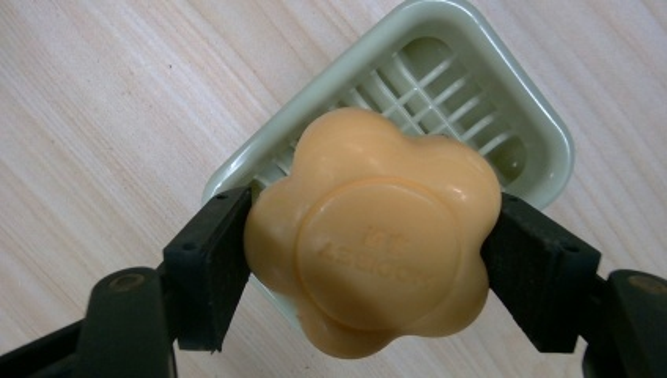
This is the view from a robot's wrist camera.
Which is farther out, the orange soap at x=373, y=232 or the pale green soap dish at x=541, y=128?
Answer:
The pale green soap dish is further.
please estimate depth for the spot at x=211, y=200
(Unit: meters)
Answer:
Roughly 0.089 meters from the viewpoint.
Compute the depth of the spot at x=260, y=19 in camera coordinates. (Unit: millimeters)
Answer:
Its depth is about 144 millimeters.
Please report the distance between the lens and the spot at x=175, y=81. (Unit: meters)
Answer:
0.152 meters, roughly.
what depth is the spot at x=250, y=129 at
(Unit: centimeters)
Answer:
15.3 centimeters, roughly.
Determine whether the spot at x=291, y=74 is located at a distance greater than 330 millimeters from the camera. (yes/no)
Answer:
no
